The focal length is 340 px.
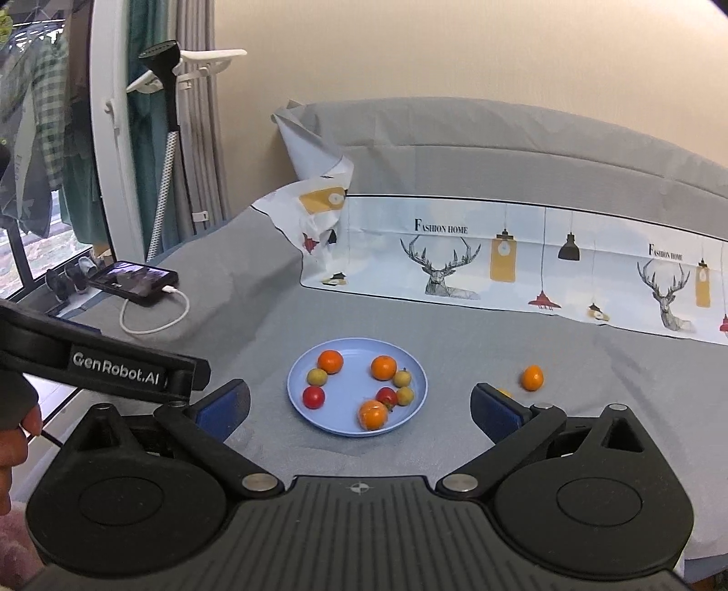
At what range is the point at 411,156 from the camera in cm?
74.9

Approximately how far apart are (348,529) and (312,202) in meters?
0.789

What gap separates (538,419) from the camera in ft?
0.262

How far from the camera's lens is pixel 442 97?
2.280 ft

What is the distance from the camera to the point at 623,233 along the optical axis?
63.1cm

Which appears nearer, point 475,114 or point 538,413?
point 538,413

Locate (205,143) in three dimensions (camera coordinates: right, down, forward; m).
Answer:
(-0.531, -0.545, 0.978)

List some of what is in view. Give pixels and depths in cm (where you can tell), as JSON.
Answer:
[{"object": "small yellow fruit", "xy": [504, 392]}, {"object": "loose orange", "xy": [533, 378], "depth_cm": 46.3}]

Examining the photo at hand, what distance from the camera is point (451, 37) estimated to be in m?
0.705

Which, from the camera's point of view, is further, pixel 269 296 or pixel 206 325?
pixel 269 296

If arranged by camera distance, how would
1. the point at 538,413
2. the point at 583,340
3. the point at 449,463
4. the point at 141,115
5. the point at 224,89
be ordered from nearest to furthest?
the point at 538,413
the point at 449,463
the point at 583,340
the point at 141,115
the point at 224,89

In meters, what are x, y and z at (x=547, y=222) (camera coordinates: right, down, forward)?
(0.432, -0.192, 0.695)

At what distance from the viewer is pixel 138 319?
372 mm

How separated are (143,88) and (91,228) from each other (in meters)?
1.384

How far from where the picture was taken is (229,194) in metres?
1.156

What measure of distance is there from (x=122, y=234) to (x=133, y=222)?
64mm

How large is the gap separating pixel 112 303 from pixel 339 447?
0.364 metres

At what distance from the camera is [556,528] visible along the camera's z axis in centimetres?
4.0
